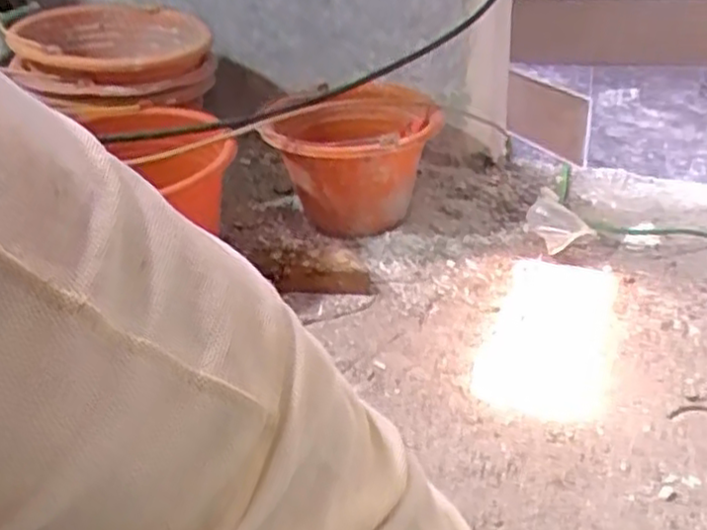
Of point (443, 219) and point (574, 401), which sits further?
point (443, 219)

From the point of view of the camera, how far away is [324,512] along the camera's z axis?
0.204m

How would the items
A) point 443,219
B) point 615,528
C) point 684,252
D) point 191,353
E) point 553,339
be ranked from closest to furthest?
point 191,353, point 615,528, point 553,339, point 684,252, point 443,219

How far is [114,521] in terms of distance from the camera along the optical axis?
16.8 centimetres

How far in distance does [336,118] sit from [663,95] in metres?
1.178

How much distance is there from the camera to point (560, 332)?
908 mm

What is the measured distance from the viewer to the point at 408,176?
109.7 cm

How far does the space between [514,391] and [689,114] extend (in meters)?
1.413

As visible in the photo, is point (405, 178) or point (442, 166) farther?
point (442, 166)

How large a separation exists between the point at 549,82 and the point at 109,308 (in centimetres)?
219.3

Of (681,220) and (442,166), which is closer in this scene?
(681,220)

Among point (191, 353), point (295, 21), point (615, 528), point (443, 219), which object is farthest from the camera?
point (295, 21)

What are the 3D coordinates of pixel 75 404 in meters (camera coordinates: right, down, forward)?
(-0.061, 0.030, 0.162)

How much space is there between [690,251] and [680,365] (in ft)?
0.932

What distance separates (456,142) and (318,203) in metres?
0.301

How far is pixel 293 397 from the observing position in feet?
0.643

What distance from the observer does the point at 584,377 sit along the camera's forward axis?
0.831 metres

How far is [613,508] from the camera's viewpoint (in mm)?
668

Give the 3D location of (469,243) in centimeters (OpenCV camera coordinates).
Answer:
(17.0, -3.1, 109.1)

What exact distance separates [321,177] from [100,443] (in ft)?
2.891

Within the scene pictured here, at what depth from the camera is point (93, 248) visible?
179mm

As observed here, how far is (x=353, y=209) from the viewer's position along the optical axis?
1.071 metres

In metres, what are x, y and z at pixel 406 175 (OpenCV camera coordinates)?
(0.078, -0.131, 1.088)
